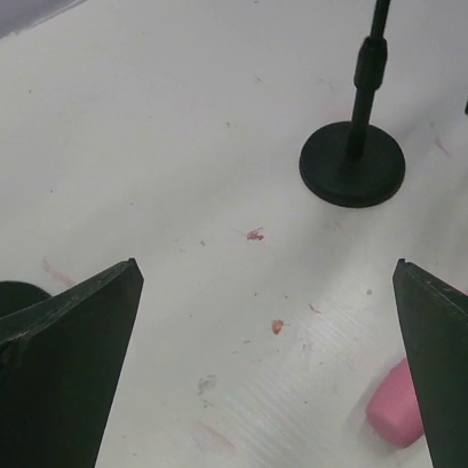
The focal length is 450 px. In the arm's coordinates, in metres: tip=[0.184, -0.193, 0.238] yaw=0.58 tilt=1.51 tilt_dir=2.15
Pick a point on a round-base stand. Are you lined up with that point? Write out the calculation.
Round-base stand: at (365, 182)
Where the gripper would land if lowered vertically: (280, 422)
Error right in the picture ≈ 0.084 m
Error up in the picture ≈ 0.218 m
Picture right, in the arm's axes = (cos(yaw), sin(yaw)) = (cos(0.58), sin(0.58)) = (0.836, 0.548)
Picture up, in the arm's axes = (-sin(yaw), cos(yaw)) = (-0.548, 0.836)
Move = error right · picture right + error up · picture up = 0.084 · (0.836, 0.548) + 0.218 · (-0.548, 0.836) = (-0.049, 0.228) m
Target = tip + move = (0.184, -0.193) + (-0.049, 0.228) = (0.135, 0.035) m
Distance to move = √((-0.049)² + 0.228²) = 0.233 m
Lined up (within 0.02 m)? 0.233 ≥ 0.02, so no
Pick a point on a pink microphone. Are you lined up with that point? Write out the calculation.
Pink microphone: at (393, 411)
Where the gripper would land if lowered vertically: (280, 422)
Error right in the picture ≈ 0.077 m
Error up in the picture ≈ -0.001 m
Picture right, in the arm's axes = (cos(yaw), sin(yaw)) = (cos(0.58), sin(0.58)) = (0.836, 0.548)
Picture up, in the arm's axes = (-sin(yaw), cos(yaw)) = (-0.548, 0.836)
Move = error right · picture right + error up · picture up = 0.077 · (0.836, 0.548) + (-0.001) · (-0.548, 0.836) = (0.065, 0.041) m
Target = tip + move = (0.184, -0.193) + (0.065, 0.041) = (0.249, -0.152) m
Distance to move = √(0.065² + 0.041²) = 0.077 m
Lined up (within 0.02 m)? 0.077 ≥ 0.02, so no
